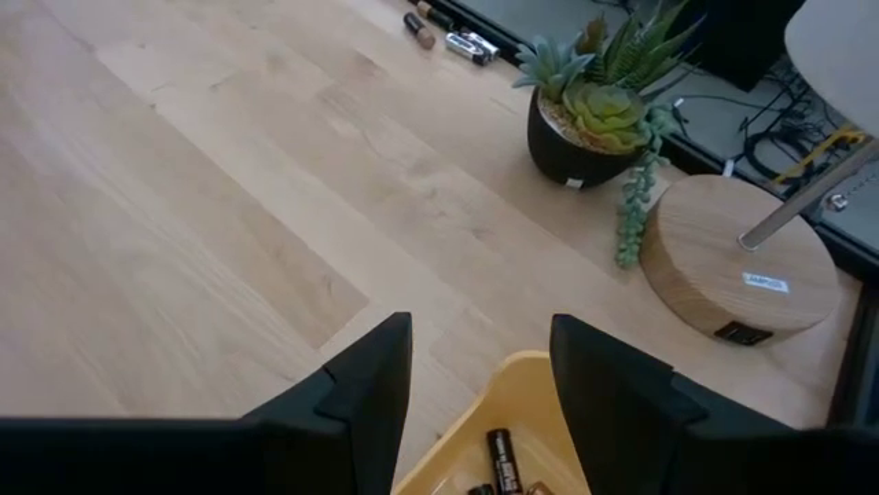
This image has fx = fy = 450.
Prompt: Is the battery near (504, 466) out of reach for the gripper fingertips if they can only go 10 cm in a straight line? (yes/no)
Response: yes

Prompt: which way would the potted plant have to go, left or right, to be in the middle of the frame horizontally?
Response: left

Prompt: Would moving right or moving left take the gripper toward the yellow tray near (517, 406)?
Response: right

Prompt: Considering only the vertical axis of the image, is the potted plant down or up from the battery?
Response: up

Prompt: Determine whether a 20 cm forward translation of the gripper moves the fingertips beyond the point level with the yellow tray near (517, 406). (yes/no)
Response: yes

